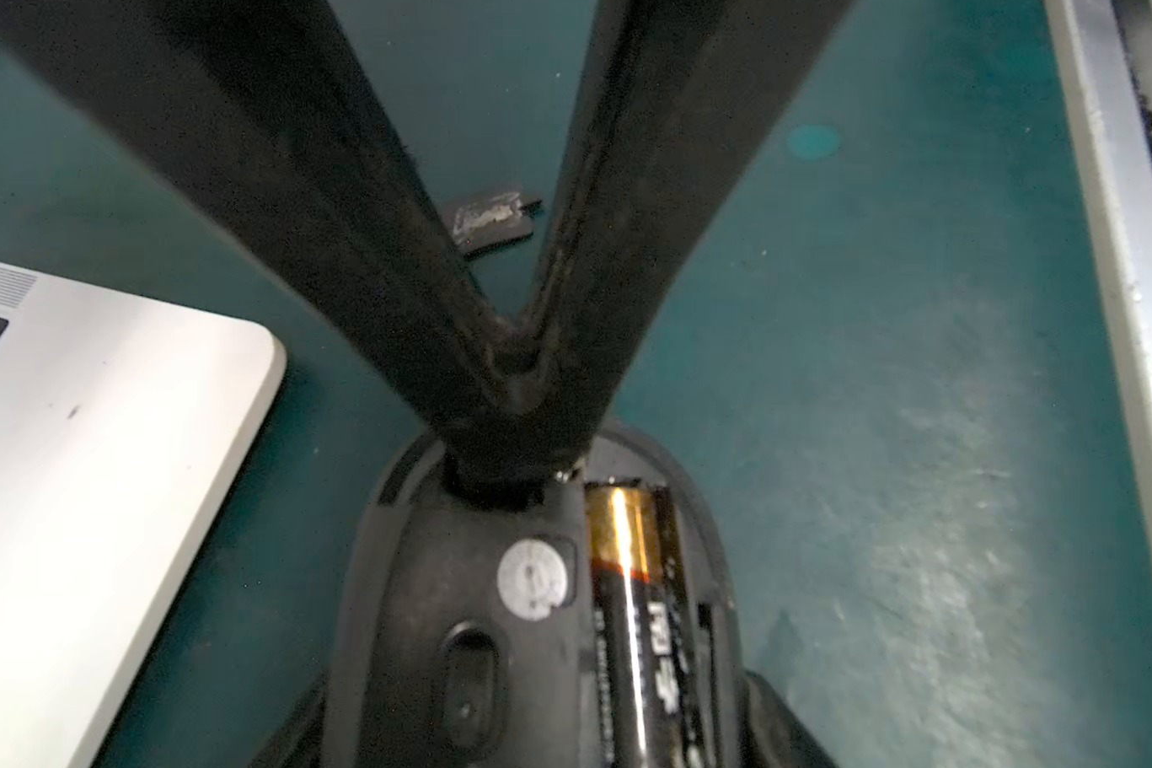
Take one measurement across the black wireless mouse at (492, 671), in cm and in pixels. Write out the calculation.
Physical size ≈ 5.3 cm
Endpoints: (328, 677), (739, 663)
Size in the image = √((739 - 328)² + (677 - 663)²) = 411 px
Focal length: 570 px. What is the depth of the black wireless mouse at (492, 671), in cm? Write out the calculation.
Distance from the camera = focal length × physical size / size in the image = 570 × 5.3 / 411 = 7.4 cm
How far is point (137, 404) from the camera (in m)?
0.140
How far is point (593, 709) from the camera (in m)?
0.069
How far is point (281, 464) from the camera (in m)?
0.133
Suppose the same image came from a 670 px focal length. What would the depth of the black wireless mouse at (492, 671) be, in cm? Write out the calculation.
Distance from the camera = focal length × physical size / size in the image = 670 × 5.3 / 411 = 8.6 cm
